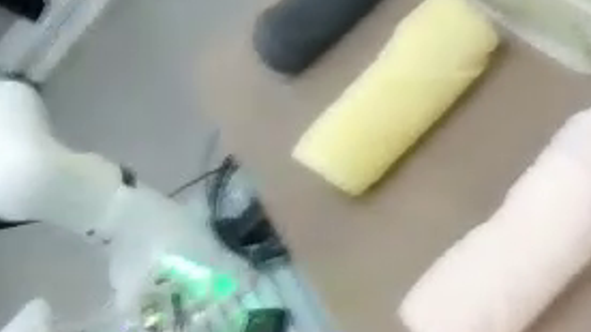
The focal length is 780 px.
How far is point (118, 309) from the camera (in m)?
1.11
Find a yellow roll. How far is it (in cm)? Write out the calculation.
Location: (440, 46)
Edges: (321, 177), (477, 8)
Size in the image = √((477 - 321)² + (177 - 8)²) = 230 px
Physical size ≈ 21.6 cm
Depth = focal length · physical size / size in the image = 780 · 21.6 / 230 = 73.3 cm
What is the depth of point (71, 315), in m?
2.94
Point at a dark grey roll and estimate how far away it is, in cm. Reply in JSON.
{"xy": [292, 35], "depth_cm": 91.9}
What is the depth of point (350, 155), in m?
0.73
